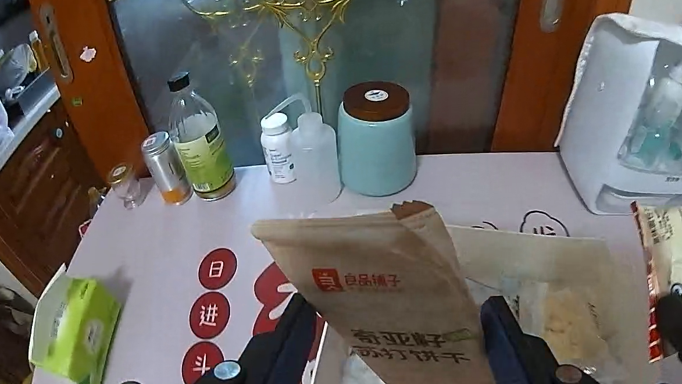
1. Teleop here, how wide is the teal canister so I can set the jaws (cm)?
9.5
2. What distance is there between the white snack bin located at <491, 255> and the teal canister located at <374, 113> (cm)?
21.4
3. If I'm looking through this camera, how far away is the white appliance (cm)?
35.6
